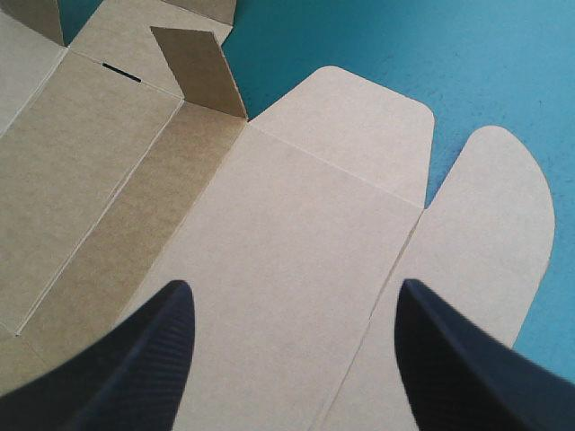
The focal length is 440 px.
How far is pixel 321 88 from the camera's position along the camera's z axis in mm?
449

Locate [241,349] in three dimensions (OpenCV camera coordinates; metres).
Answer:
(-0.038, 0.129, 0.369)

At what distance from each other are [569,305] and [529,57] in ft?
0.746

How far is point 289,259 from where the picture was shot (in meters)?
0.390

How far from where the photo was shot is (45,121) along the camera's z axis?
49.3cm

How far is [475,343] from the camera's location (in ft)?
0.283

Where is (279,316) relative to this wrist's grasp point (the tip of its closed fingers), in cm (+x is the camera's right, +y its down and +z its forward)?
(-0.7, 7.0, 25.1)

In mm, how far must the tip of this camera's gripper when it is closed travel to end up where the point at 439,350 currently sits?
43

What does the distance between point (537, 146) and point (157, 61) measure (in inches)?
15.42

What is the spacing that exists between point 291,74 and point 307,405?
0.310m

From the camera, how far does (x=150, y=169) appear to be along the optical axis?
1.468ft

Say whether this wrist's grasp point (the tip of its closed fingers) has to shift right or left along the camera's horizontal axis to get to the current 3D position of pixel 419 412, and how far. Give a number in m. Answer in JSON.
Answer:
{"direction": "right", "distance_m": 0.030}

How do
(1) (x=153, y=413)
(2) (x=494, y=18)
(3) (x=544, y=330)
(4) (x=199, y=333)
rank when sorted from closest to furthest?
1. (1) (x=153, y=413)
2. (3) (x=544, y=330)
3. (4) (x=199, y=333)
4. (2) (x=494, y=18)

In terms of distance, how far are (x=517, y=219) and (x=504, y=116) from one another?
9.8 cm

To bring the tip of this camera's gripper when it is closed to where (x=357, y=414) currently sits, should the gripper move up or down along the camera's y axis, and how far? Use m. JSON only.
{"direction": "down", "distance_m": 0.134}

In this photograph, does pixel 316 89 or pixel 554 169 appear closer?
pixel 554 169

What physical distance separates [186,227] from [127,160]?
0.336 ft

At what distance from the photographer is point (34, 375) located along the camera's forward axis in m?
0.389

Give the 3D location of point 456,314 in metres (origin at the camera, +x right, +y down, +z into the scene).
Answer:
(0.038, 0.027, 0.099)

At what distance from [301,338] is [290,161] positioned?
163mm

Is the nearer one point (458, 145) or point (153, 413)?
point (153, 413)

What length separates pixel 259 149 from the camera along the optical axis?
43.6 cm

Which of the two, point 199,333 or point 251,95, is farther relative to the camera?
point 251,95

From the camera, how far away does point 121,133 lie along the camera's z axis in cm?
46.9

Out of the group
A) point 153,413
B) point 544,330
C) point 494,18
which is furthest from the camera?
point 494,18

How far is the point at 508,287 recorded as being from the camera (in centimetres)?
35.1

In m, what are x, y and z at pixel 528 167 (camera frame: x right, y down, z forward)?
(0.207, -0.023, 0.383)
